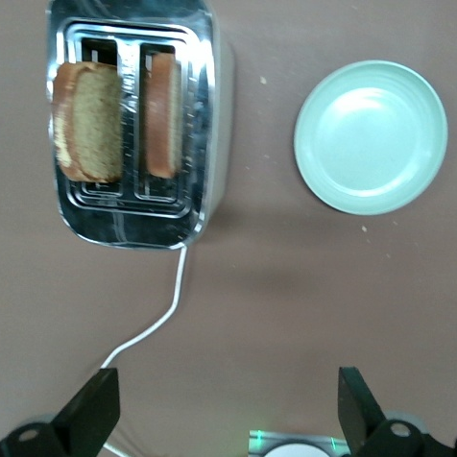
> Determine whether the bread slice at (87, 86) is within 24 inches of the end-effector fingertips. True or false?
True.
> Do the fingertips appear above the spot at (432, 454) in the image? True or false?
True.
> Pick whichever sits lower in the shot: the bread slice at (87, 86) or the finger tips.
In the shot, the finger tips appear lower than the bread slice at (87, 86).
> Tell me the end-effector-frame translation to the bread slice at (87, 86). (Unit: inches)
Shift 5.1 inches left, 6.8 inches up and 6.4 inches forward.
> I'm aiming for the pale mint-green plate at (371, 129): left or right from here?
Right for the pale mint-green plate.
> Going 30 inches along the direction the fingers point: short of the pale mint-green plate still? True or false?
False.
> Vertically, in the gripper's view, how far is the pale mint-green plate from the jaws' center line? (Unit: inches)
Move 6.9 inches up.
